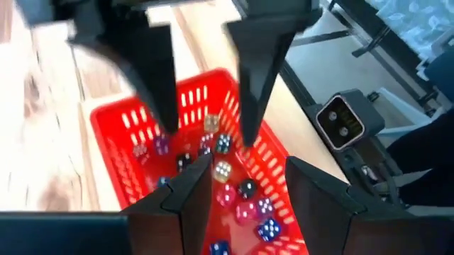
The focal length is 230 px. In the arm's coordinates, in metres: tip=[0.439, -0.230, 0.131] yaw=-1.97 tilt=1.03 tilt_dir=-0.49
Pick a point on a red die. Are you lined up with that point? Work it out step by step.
Red die: pixel (225, 195)
Spot straight below the gripper: (223, 227)
Offset right in the image ≈ 0.001 m
Offset up in the image ≈ 0.024 m
Image right, in the arm's axes = (cos(yaw), sin(yaw)) = (cos(-1.97), sin(-1.97)) = (-0.389, -0.921)
Image up, in the arm's axes = (-sin(yaw), cos(yaw)) = (0.921, -0.389)
Move = offset right × image right + offset up × image up = 0.001 × (-0.389, -0.921) + 0.024 × (0.921, -0.389) = (0.022, -0.010) m
New position = tip + move = (0.439, -0.230) + (0.022, -0.010) = (0.461, -0.240) m
Distance to move = √(0.022² + (-0.010)²) = 0.024 m
Lined up (within 0.02 m)? 0.024 ≥ 0.02, so no
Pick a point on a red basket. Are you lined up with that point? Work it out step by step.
Red basket: pixel (125, 126)
Spot straight below the gripper: (223, 227)
Offset right in the image ≈ -0.086 m
Offset up in the image ≈ 0.062 m
Image right, in the arm's axes = (cos(yaw), sin(yaw)) = (cos(-1.97), sin(-1.97)) = (-0.389, -0.921)
Image up, in the arm's axes = (-sin(yaw), cos(yaw)) = (0.921, -0.389)
Move = offset right × image right + offset up × image up = -0.086 × (-0.389, -0.921) + 0.062 × (0.921, -0.389) = (0.091, 0.055) m
New position = tip + move = (0.439, -0.230) + (0.091, 0.055) = (0.530, -0.175) m
Distance to move = √(0.091² + 0.055²) = 0.106 m
Lined up (within 0.02 m)? 0.106 ≥ 0.02, so no
